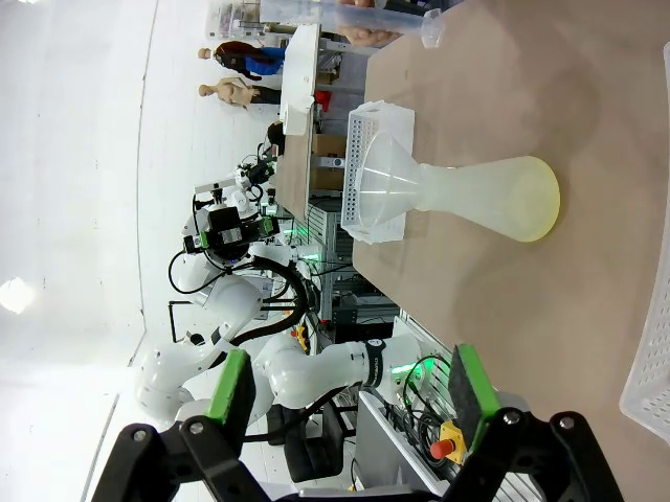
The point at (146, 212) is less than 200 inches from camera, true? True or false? true
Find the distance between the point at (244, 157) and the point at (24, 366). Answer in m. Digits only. 4.027
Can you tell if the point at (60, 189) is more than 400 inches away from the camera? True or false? false
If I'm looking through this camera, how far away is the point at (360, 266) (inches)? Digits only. 40.2
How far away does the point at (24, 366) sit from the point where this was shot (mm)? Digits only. 3318
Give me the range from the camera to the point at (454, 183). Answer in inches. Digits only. 14.1
